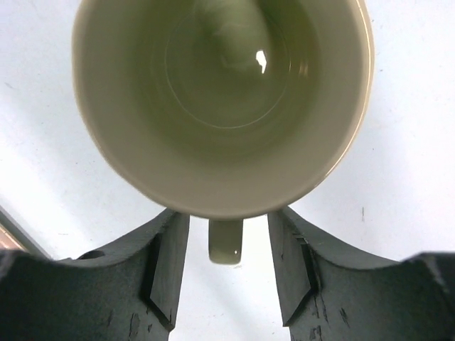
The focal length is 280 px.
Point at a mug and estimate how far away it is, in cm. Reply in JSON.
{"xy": [225, 121], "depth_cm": 15.3}
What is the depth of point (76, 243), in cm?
21.9
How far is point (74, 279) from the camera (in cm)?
4.5
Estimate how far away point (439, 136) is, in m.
0.174
